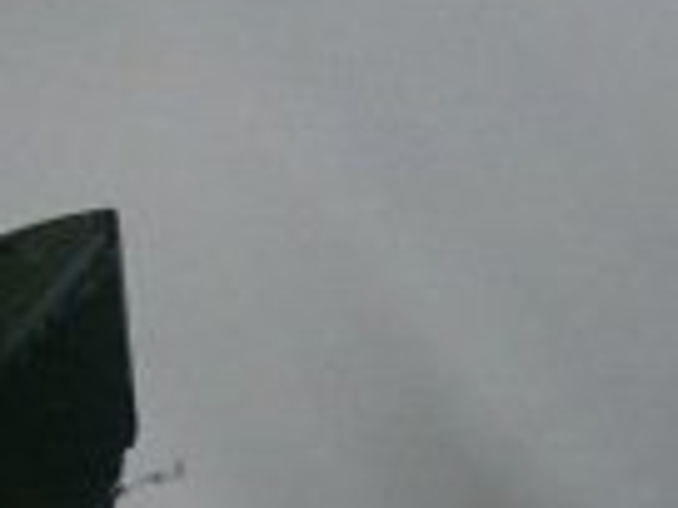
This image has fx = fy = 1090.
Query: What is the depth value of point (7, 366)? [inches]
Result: In camera coordinates, point (7, 366) has a depth of 3.0 inches.
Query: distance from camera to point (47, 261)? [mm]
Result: From the lens, point (47, 261) is about 90 millimeters away.
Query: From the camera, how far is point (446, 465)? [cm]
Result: Point (446, 465) has a depth from the camera of 18.0 centimeters.
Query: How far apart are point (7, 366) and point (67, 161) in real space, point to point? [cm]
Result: Point (7, 366) and point (67, 161) are 15.2 centimeters apart.
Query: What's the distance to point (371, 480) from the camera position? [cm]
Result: Looking through the camera, point (371, 480) is about 18.2 centimeters away.
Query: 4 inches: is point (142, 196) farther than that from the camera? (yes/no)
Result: yes
